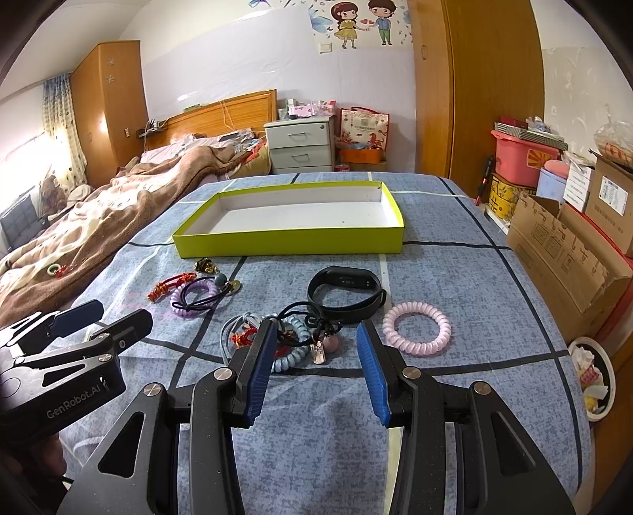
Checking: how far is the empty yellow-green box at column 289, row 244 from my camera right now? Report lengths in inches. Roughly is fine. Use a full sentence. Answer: In camera coordinates, the empty yellow-green box at column 289, row 244 has a depth of 10 in.
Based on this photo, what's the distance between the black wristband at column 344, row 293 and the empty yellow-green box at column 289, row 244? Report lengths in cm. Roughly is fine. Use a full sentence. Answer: The segment joining the black wristband at column 344, row 293 and the empty yellow-green box at column 289, row 244 has a length of 8 cm.
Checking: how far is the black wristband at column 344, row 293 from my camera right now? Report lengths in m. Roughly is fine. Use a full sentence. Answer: The black wristband at column 344, row 293 is at a depth of 0.22 m.
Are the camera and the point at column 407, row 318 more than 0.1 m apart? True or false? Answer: True
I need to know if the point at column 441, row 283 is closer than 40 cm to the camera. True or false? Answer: True
